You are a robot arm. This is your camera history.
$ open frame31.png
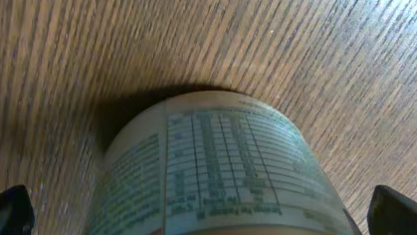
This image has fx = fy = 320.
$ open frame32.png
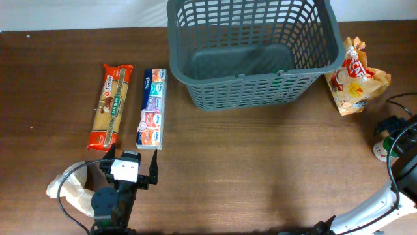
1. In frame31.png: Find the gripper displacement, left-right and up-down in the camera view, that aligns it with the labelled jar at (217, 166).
0.1 in right, 1.2 in up
